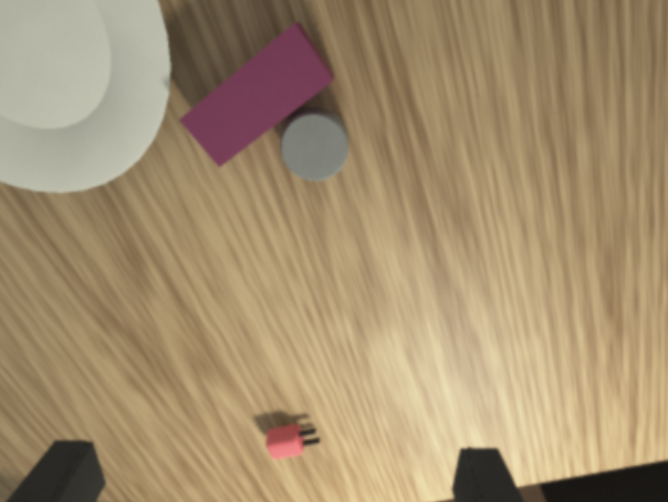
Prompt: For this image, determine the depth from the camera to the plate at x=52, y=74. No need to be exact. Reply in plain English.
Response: Maybe 0.29 m.

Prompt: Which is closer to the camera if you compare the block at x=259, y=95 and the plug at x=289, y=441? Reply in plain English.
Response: The block is nearer the lens.

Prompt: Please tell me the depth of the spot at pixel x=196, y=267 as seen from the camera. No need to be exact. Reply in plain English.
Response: Approximately 0.36 m.

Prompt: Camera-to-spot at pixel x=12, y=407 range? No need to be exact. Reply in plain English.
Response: Roughly 0.43 m.

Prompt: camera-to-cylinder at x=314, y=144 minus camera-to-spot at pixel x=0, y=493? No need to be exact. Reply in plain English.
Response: About -0.20 m.

